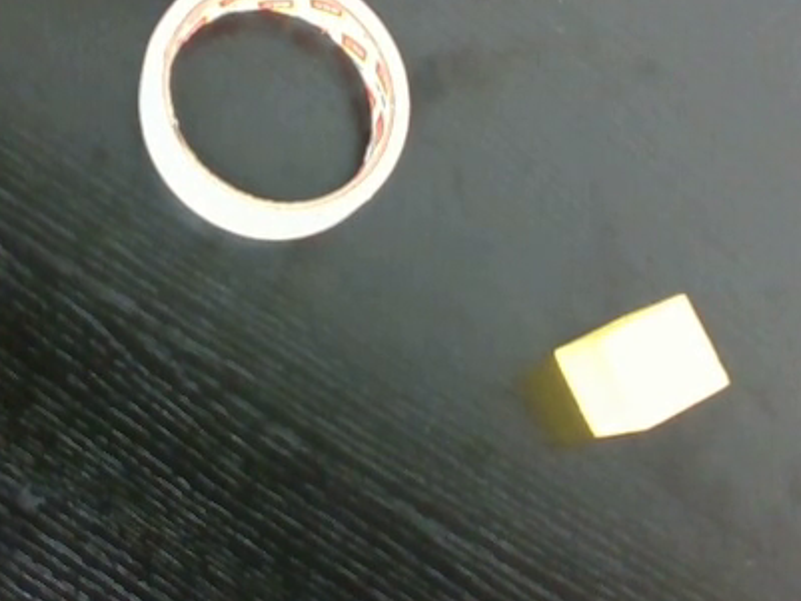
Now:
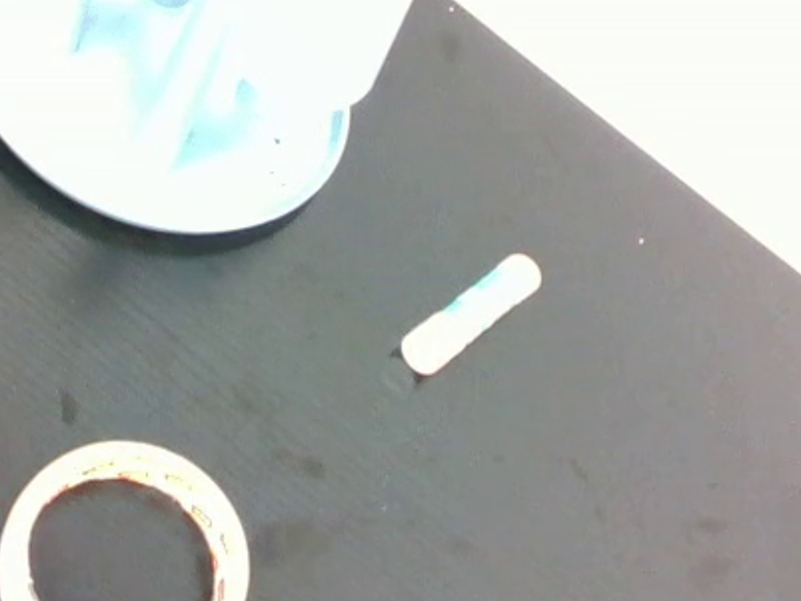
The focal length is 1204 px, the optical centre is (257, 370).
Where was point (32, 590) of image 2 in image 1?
[178, 132]
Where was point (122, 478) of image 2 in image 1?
[265, 9]
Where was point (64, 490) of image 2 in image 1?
[203, 25]
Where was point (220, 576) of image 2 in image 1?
[378, 113]
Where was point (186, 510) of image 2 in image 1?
[337, 42]
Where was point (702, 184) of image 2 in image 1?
out of view
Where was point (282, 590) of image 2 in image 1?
[447, 126]
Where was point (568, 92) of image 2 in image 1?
out of view
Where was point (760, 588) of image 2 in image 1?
out of view
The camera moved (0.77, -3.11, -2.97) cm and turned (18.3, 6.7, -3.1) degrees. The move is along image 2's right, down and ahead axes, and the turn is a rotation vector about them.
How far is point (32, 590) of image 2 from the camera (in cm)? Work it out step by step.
Match in image 1: (178, 132)
Lens distortion: small
Without the rotation = (178, 132) rotated by (-18.3, -6.7, 3.1) degrees = (38, 512)
Shift in y = 512 - 590 = -78 px
Pixels from centre = 512 - 370 = 142 px
Depth = (focal length · move down - pixels from centre · move ahead) / shift = (1204 · (-3.11) - 142 · (-2.97)) / (-78) = (-3744.44 - (-421.74)) / (-78) = -3322.7 / (-78) = 42.6 cm
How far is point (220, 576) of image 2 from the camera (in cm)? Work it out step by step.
Match in image 1: (378, 113)
Lens distortion: small
Without the rotation = (378, 113) rotated by (-18.3, -6.7, 3.1) degrees = (238, 505)
Shift in y = 505 - 576 = -71 px
Pixels from centre = 505 - 370 = 135 px
Depth = (focal length · move down - pixels from centre · move ahead) / shift = (1204 · (-3.11) - 135 · (-2.97)) / (-71) = (-3744.44 - (-400.95)) / (-71) = -3343.49 / (-71) = 47.1 cm
